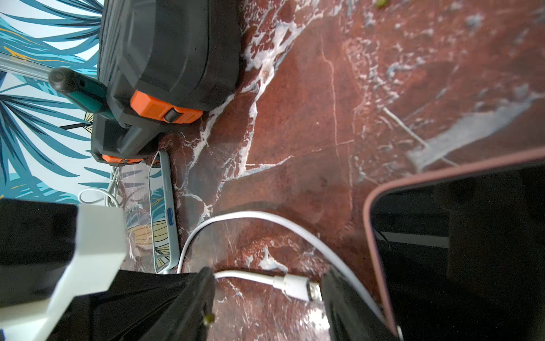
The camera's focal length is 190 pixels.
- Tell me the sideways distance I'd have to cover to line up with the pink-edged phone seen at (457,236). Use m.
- Approximately 0.060 m right.
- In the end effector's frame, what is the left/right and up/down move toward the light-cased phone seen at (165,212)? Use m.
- The gripper should go 0.138 m left and 0.075 m down.
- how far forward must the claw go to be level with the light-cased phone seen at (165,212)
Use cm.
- The light-cased phone seen at (165,212): 13.9 cm.
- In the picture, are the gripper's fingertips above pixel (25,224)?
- No.
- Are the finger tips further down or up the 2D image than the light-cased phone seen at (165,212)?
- The finger tips are further down in the 2D image.
